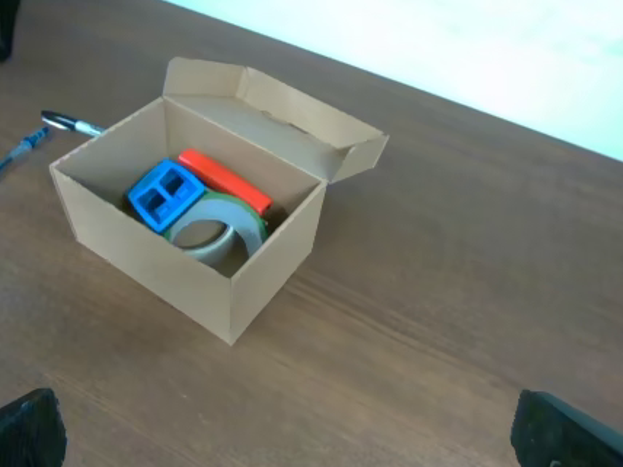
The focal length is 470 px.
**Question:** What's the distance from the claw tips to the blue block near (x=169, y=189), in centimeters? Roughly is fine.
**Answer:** Looks like 34 centimeters.

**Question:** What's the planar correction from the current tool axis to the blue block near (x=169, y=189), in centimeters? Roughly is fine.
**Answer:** Shift 11 centimeters left and 6 centimeters down.

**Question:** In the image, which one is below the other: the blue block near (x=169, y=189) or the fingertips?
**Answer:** The fingertips appear below the blue block near (x=169, y=189) in the image.

